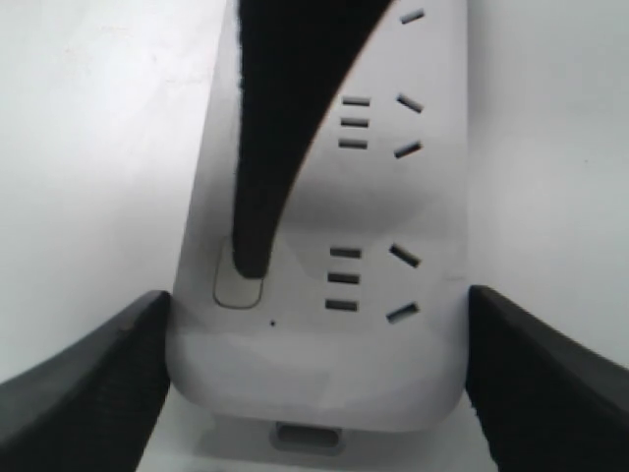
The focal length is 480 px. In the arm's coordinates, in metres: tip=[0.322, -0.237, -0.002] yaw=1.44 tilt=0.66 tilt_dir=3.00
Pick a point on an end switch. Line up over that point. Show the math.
End switch: at (236, 290)
Going straight down, the gripper lands at: (319, 343)
Error right in the image ≈ -0.018 m
Error up in the image ≈ 0.010 m
Image right, in the arm's axes = (cos(yaw), sin(yaw)) = (cos(1.44), sin(1.44)) = (0.130, 0.991)
Image up, in the arm's axes = (-sin(yaw), cos(yaw)) = (-0.991, 0.130)
Move = error right · image right + error up · image up = -0.018 · (0.130, 0.991) + 0.010 · (-0.991, 0.130) = (-0.012, -0.017) m
Target = tip + move = (0.322, -0.237) + (-0.012, -0.017) = (0.310, -0.254) m
Distance to move = √((-0.012)² + (-0.017)²) = 0.021 m
Lined up before moving (within 0.02 m)? 0.021 ≥ 0.02, so no
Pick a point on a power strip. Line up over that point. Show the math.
Power strip: at (392, 198)
Going straight down, the gripper lands at: (319, 343)
Error right in the image ≈ 0.016 m
Error up in the image ≈ 0.031 m
Image right, in the arm's axes = (cos(yaw), sin(yaw)) = (cos(1.44), sin(1.44)) = (0.130, 0.991)
Image up, in the arm's axes = (-sin(yaw), cos(yaw)) = (-0.991, 0.130)
Move = error right · image right + error up · image up = 0.016 · (0.130, 0.991) + 0.031 · (-0.991, 0.130) = (-0.029, 0.020) m
Target = tip + move = (0.322, -0.237) + (-0.029, 0.020) = (0.293, -0.217) m
Distance to move = √((-0.029)² + 0.020²) = 0.035 m
Lined up before moving (within 0.02 m)? 0.035 ≥ 0.02, so no
